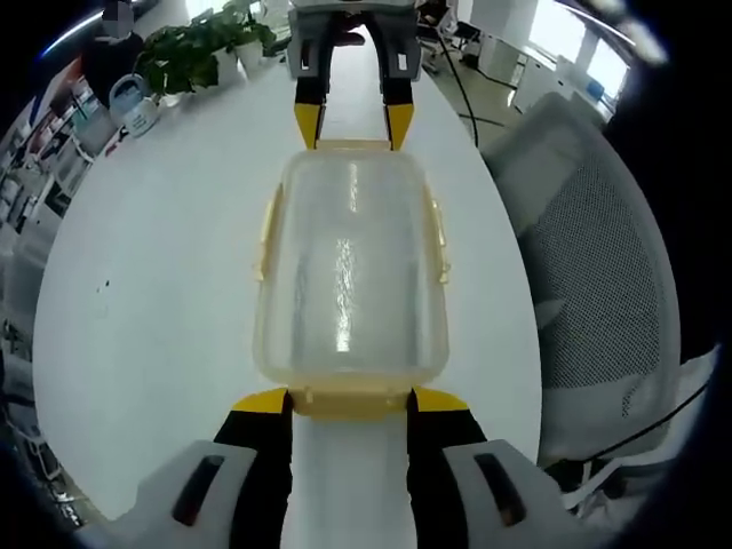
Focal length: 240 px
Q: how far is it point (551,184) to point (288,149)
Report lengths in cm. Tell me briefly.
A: The real-world distance between point (551,184) and point (288,149) is approximately 36.8 cm.
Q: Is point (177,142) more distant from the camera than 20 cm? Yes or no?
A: yes
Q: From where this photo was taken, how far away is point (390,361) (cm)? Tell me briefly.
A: Point (390,361) appears at a camera distance of 17.1 cm.
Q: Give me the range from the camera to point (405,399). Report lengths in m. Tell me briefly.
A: In this image, the depth of point (405,399) is roughly 0.110 m.
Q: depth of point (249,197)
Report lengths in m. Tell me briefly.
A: Point (249,197) lies at roughly 0.274 m from the camera.
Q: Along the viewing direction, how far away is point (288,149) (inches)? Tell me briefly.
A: In camera coordinates, point (288,149) has a depth of 12.2 in.
